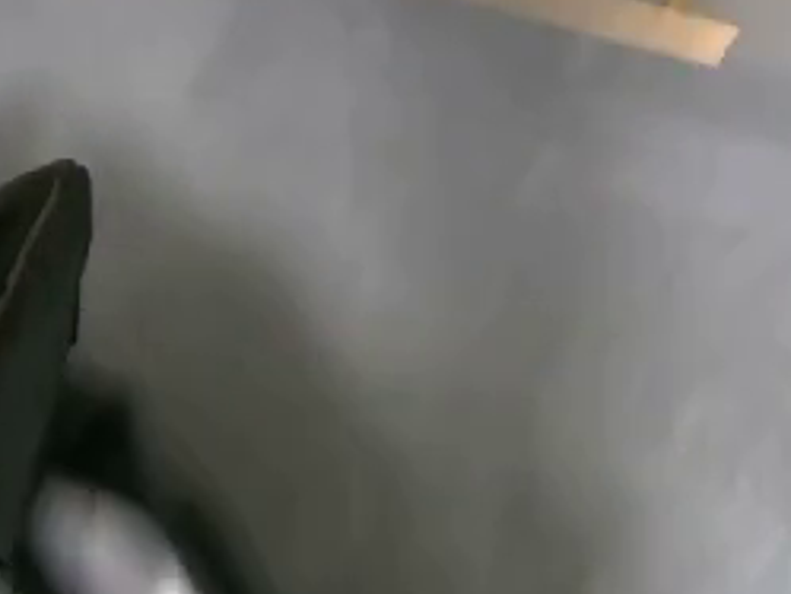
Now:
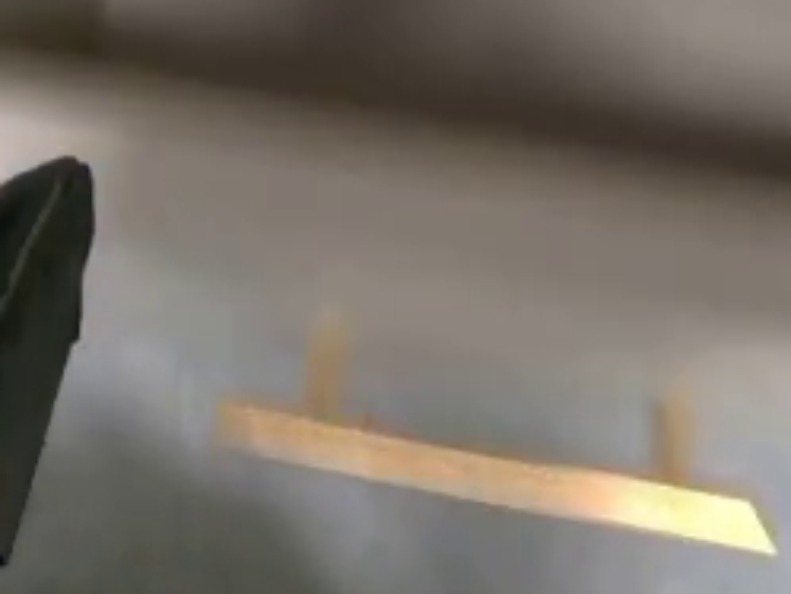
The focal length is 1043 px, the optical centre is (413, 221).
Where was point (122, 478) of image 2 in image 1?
[117, 208]
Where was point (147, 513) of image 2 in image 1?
[141, 247]
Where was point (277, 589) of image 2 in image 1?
[270, 341]
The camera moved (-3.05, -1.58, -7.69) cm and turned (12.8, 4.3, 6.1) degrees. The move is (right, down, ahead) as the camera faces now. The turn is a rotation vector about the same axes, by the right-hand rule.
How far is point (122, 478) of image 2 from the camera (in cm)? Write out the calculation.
In image 1: (117, 208)
Lens distortion: small
Without the rotation = (117, 208) rotated by (-12.8, -4.3, -6.1) degrees = (34, 485)
Shift in x = 34 - 122 = -88 px
Pixels from centre = 34 - 413 = -379 px
Depth = (focal length · move right - pixels from centre · move ahead) / shift = (1043 · (-3.05) - (-379) · (-7.69)) / (-88) = (-3181.15 - 2914.51) / (-88) = -6095.66 / (-88) = 69.3 cm
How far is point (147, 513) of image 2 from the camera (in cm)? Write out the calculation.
In image 1: (141, 247)
Lens distortion: small
Without the rotation = (141, 247) rotated by (-12.8, -4.3, -6.1) degrees = (62, 524)
Shift in x = 62 - 147 = -85 px
Pixels from centre = 62 - 413 = -351 px
Depth = (focal length · move right - pixels from centre · move ahead) / shift = (1043 · (-3.05) - (-351) · (-7.69)) / (-85) = (-3181.15 - 2699.19) / (-85) = -5880.34 / (-85) = 69.2 cm
